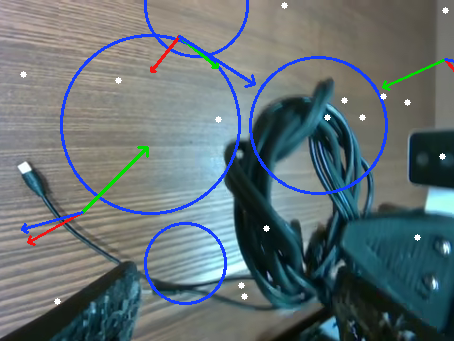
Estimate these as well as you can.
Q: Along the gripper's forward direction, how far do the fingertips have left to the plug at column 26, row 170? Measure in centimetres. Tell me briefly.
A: About 13.9 cm, forward only.
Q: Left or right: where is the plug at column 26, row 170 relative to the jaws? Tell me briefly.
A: Left!
